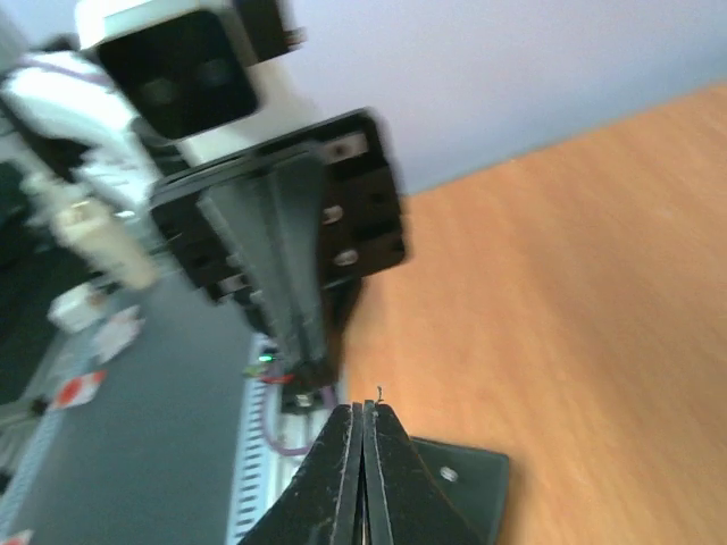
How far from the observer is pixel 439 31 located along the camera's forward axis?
610 mm

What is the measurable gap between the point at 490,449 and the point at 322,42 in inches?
21.53

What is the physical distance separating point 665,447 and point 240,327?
20.22 inches

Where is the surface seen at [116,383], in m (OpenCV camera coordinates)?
(-0.371, 0.174, 0.675)

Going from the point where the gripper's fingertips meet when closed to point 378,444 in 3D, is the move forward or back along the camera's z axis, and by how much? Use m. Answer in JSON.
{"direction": "back", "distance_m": 0.020}

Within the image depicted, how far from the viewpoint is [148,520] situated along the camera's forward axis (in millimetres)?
488

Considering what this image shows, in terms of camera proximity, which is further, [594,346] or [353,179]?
[594,346]

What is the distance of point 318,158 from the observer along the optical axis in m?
0.16

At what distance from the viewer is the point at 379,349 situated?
52.7cm

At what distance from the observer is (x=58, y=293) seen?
96.8cm

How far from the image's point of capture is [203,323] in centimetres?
69.0

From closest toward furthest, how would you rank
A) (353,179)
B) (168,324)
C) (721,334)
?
(353,179), (721,334), (168,324)

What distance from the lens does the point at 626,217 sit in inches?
20.25

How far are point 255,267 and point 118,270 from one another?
748mm

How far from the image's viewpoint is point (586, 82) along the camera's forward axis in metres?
0.67

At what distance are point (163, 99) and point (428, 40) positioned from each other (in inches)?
22.28

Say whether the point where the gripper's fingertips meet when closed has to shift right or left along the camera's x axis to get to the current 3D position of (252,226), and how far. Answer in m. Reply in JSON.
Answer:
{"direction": "left", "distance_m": 0.037}

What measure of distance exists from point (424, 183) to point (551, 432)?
0.49 m

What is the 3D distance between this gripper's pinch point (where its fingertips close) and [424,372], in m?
0.40

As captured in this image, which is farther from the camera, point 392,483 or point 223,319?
point 223,319

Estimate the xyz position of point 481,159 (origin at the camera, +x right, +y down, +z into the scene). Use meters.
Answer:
(0.203, -0.184, 0.748)

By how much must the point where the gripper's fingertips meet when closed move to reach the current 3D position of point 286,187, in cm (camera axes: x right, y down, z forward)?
(-2.6, -6.2, 6.2)

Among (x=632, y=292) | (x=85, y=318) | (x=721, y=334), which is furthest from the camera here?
(x=85, y=318)

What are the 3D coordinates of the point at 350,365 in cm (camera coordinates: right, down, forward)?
(-1.2, 11.3, 52.9)

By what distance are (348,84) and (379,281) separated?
0.29m

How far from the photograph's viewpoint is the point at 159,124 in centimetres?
15.0

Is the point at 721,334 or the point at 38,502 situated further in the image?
the point at 38,502
